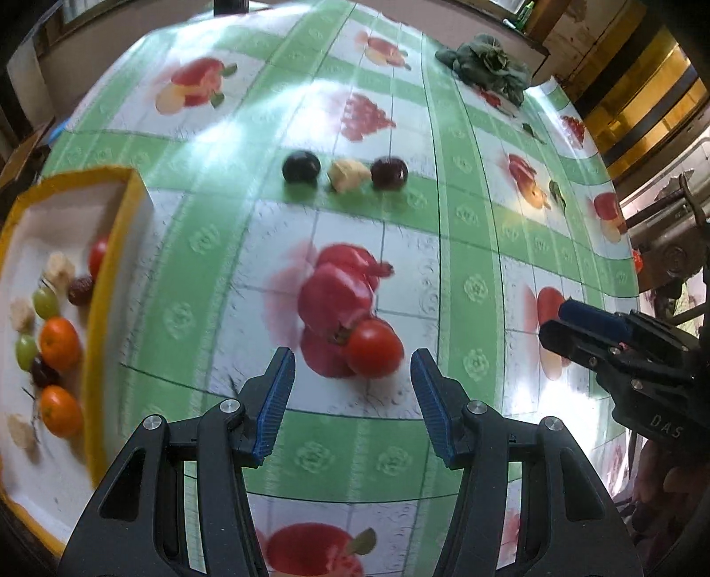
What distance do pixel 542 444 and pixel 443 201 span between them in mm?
206

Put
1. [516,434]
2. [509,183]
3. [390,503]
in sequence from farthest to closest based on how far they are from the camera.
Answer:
[509,183], [390,503], [516,434]

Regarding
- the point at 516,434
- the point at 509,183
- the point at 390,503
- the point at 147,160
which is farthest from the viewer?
the point at 509,183

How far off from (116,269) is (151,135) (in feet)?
0.504

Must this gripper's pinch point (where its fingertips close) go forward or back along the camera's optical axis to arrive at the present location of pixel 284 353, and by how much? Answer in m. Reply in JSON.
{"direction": "back", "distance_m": 0.020}

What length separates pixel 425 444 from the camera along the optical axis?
15.3cm

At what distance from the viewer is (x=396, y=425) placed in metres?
0.154

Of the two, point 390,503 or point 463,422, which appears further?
point 390,503

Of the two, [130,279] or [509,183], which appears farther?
[509,183]

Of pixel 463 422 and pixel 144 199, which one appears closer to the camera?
pixel 463 422

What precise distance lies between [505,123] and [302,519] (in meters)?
0.518

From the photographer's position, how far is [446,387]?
89 millimetres

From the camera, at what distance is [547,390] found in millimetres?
185

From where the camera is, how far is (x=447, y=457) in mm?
66

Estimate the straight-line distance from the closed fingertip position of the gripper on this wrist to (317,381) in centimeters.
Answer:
3.6

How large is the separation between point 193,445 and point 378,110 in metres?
0.314

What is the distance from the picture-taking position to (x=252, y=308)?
0.161 meters

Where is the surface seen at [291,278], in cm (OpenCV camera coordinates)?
(-3.8, -0.7, 17.2)

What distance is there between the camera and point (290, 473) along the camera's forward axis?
0.434 ft

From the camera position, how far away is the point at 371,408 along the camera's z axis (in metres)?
0.155

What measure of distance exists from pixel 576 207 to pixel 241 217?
0.433 meters

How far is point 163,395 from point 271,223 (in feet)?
0.447

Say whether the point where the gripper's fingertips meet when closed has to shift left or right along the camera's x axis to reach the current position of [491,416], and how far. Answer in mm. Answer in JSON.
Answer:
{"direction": "right", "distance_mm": 44}

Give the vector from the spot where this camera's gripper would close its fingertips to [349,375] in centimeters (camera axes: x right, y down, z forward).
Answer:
(-0.1, 1.6, 2.9)

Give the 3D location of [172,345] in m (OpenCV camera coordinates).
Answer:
(-0.111, 0.034, 0.142)

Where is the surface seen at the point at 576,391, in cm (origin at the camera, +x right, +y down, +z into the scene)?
(22.7, 10.2, 19.2)

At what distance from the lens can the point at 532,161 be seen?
0.295m
